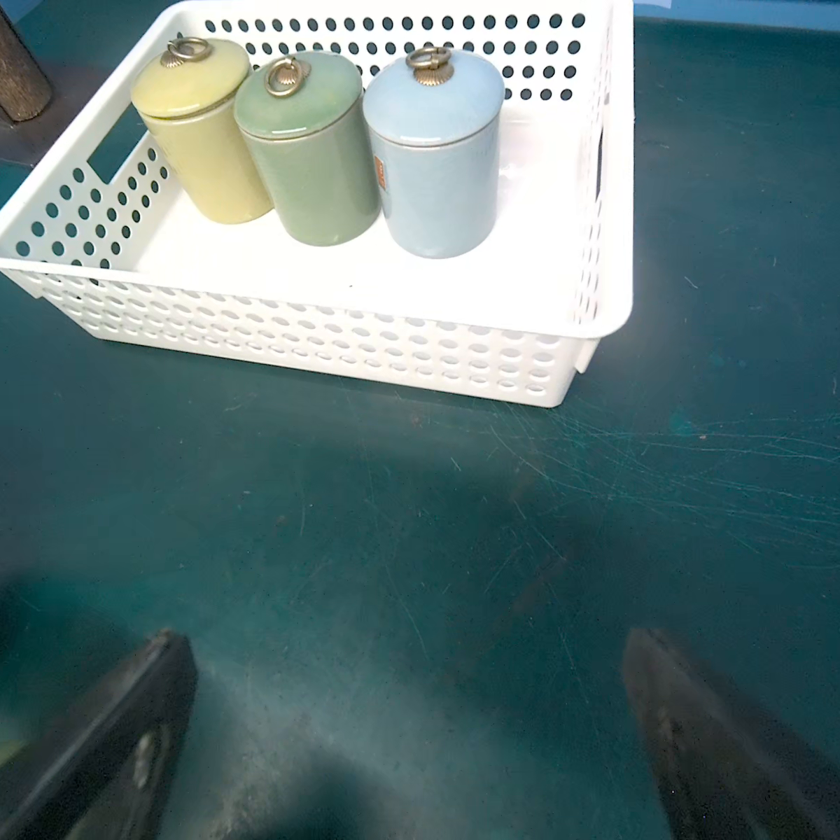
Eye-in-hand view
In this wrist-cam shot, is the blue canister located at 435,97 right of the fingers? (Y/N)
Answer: Y.
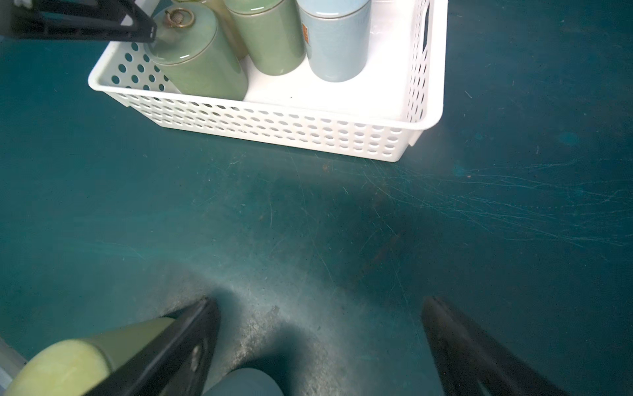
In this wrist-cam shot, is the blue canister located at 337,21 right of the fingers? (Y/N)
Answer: Y.
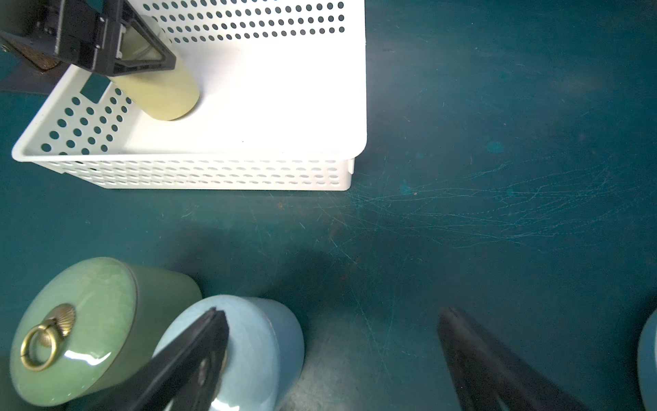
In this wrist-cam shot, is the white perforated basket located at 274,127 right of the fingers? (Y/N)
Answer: N.
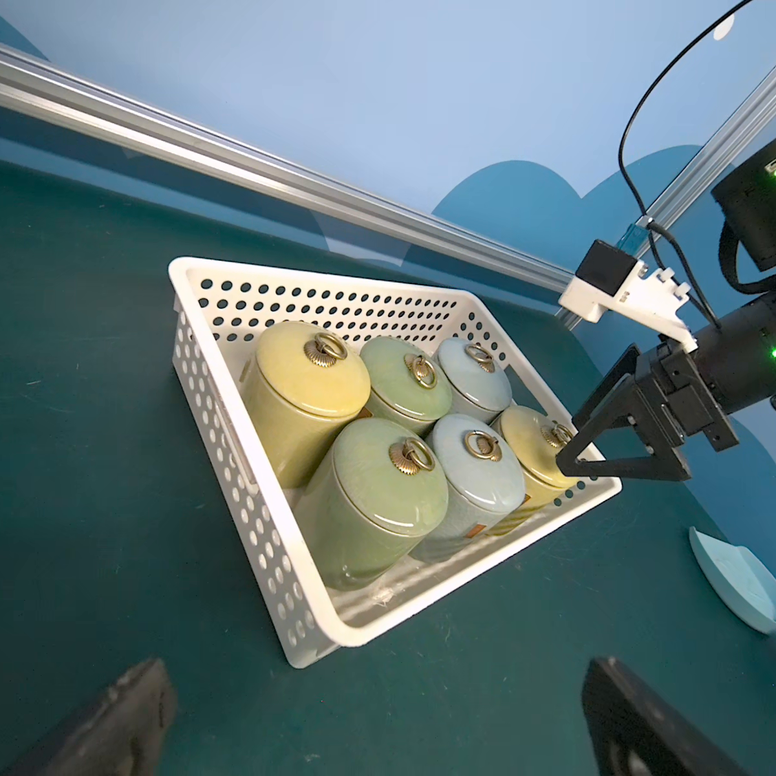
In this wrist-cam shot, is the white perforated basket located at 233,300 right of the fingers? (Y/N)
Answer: N.
